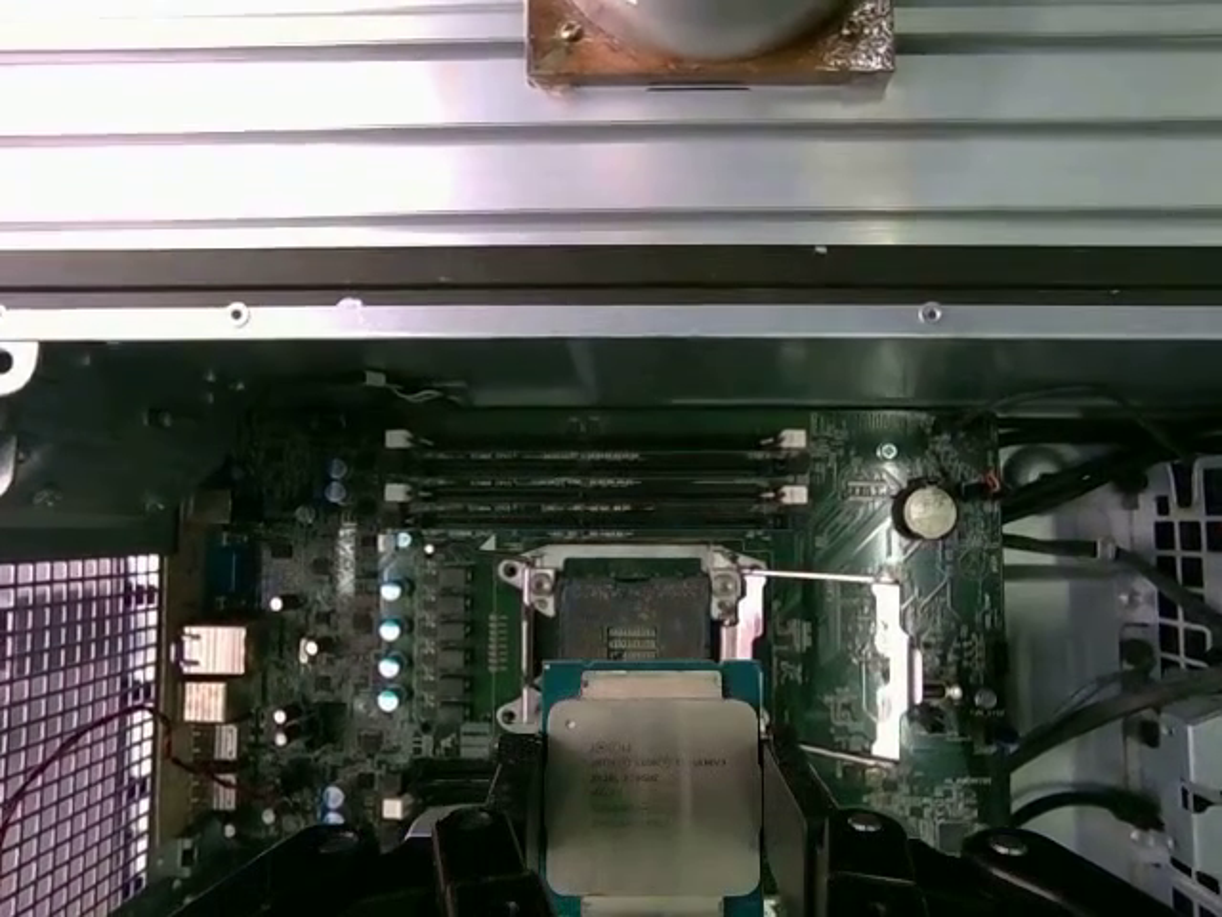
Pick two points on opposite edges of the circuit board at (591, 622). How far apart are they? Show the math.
Actual size ~ 29.2 cm
Edges: (235, 616), (1002, 631)
Size in the image = sqrt((1002 - 235)**2 + (631 - 616)**2) = 767 px
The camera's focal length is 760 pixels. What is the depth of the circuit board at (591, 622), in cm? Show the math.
Distance from the camera = focal length * actual size / size in the image = 760 * 29.2 / 767 = 28.9 cm
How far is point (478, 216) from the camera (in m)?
0.32
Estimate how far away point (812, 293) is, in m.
0.15
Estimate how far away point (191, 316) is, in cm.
15.1
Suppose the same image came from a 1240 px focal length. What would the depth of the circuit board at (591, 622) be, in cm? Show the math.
Distance from the camera = focal length * actual size / size in the image = 1240 * 29.2 / 767 = 47.2 cm
